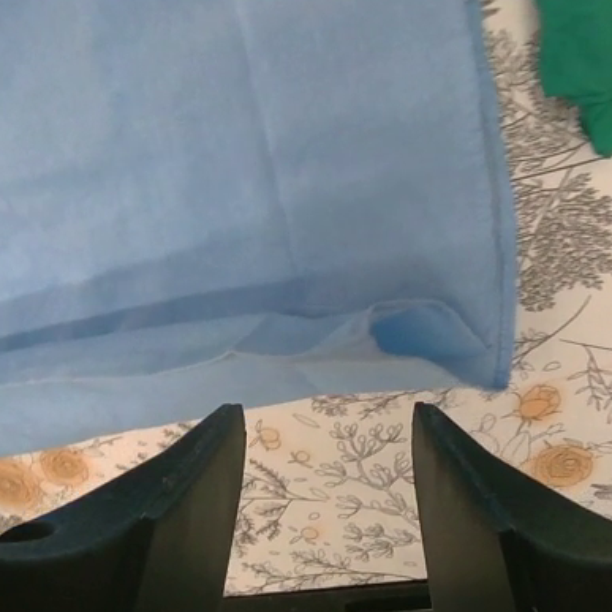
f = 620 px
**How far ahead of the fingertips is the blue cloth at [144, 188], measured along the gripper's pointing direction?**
~12.0 centimetres

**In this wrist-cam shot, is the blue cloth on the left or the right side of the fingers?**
left

